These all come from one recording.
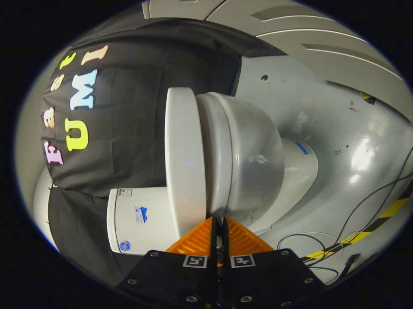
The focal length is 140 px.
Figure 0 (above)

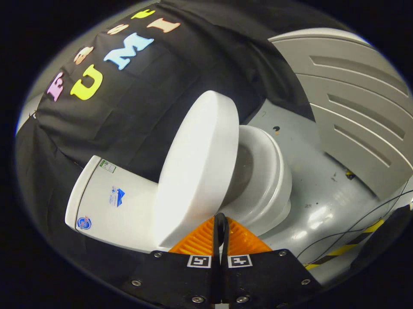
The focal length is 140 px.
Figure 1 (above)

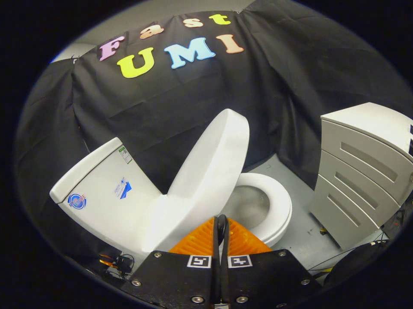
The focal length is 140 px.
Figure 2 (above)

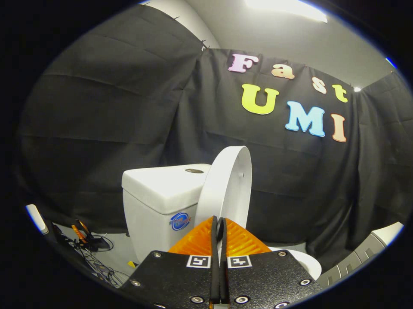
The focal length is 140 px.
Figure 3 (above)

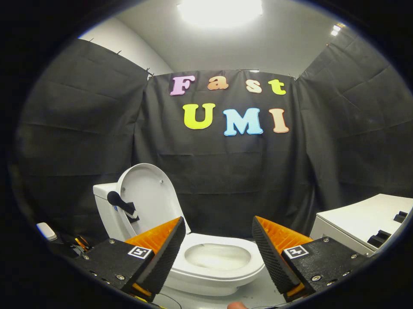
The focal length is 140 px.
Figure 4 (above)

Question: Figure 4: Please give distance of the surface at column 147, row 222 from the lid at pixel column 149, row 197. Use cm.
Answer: 11.9cm

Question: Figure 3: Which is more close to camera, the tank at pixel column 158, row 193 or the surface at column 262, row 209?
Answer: the tank at pixel column 158, row 193

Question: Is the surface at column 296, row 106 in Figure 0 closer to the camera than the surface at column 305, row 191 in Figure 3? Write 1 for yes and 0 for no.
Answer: 1

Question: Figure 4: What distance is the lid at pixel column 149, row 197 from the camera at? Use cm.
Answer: 52.8cm

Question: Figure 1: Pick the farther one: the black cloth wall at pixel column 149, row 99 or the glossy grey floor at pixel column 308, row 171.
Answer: the black cloth wall

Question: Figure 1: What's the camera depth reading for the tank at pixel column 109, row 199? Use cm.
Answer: 37.1cm

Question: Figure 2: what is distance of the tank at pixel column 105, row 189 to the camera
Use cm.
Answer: 31.6cm

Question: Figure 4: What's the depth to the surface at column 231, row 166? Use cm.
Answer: 120.1cm

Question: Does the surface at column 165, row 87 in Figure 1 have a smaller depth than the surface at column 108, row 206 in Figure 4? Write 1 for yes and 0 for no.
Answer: 0

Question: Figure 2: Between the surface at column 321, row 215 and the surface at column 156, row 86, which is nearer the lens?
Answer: the surface at column 321, row 215

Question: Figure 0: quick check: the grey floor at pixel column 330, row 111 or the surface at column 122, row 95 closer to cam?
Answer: the grey floor at pixel column 330, row 111

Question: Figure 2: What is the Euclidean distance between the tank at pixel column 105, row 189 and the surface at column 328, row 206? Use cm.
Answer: 77.9cm

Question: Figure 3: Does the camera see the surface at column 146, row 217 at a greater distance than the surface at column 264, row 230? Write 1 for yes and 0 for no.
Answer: 0

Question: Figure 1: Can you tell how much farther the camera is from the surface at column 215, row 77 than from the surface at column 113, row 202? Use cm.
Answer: 50.5cm

